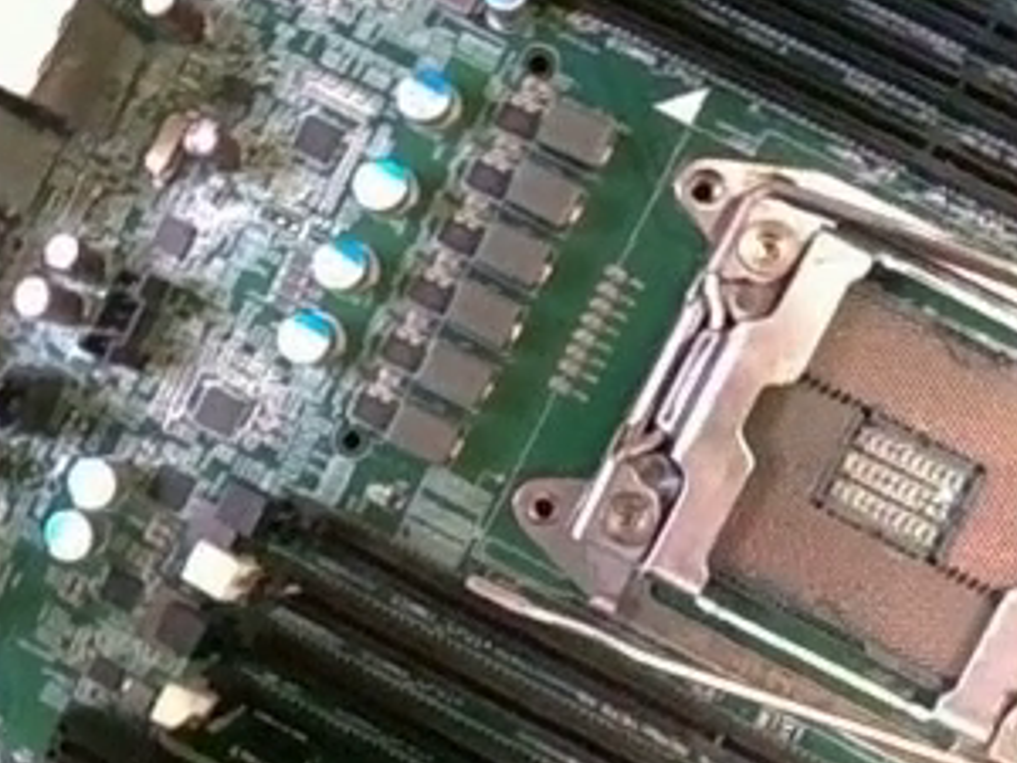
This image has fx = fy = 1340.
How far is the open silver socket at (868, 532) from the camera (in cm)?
20.4
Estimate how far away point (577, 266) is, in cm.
21.0
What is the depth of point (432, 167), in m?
0.212
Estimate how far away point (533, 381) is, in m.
0.211
